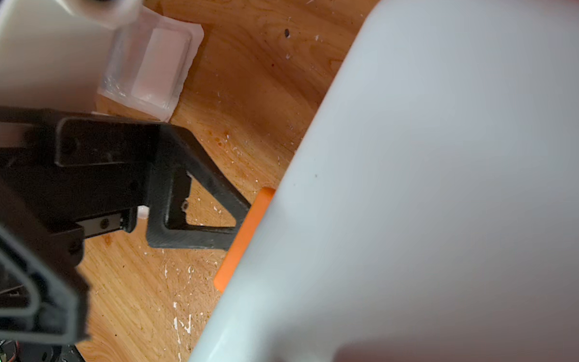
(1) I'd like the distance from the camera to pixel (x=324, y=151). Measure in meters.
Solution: 0.10 m
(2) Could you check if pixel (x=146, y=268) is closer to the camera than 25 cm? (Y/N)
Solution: N
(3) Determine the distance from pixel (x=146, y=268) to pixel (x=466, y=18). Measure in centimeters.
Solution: 32 cm
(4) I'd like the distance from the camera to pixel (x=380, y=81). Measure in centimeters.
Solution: 10 cm
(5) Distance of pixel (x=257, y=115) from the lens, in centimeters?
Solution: 30 cm
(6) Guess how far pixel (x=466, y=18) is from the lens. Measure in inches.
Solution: 4 in
